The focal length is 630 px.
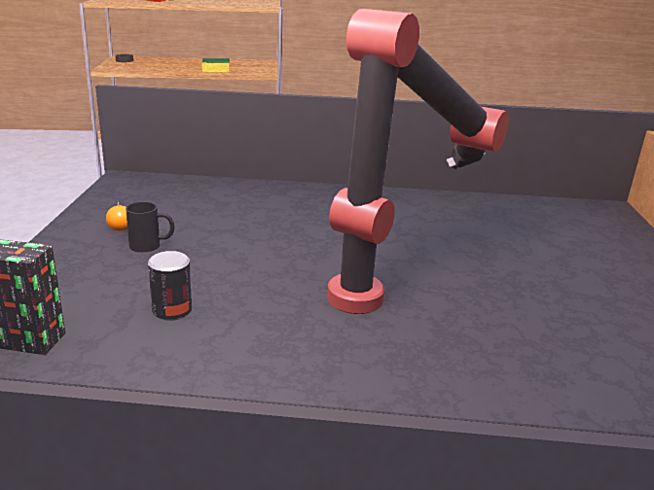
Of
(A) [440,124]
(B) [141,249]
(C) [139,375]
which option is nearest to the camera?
(C) [139,375]

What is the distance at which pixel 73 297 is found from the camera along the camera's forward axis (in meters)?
1.206

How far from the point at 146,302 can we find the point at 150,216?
24.1cm

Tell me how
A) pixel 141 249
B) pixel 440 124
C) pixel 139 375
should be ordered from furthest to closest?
pixel 440 124, pixel 141 249, pixel 139 375

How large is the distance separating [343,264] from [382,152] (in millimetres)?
233

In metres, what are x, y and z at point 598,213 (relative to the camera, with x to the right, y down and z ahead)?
(0.722, -0.085, 1.735)

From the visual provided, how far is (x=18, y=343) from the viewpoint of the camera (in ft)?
3.387

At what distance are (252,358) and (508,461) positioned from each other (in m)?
0.473

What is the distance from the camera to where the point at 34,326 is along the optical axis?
1.011 metres

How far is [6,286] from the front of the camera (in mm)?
985

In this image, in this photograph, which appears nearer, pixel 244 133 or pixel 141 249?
pixel 141 249

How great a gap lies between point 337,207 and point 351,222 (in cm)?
4.0

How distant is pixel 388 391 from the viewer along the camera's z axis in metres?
1.007

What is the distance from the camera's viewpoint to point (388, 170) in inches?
71.69

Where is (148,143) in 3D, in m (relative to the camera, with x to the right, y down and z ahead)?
(-0.520, -0.296, 1.819)

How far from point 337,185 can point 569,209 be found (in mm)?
636

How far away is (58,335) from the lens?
1.071 metres

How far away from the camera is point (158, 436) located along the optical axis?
743 mm

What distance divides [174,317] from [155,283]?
75mm

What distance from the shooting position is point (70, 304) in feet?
3.872

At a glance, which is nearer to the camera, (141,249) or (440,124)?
(141,249)

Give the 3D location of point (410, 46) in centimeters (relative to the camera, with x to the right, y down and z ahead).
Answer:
(13.6, -32.6, 104.6)
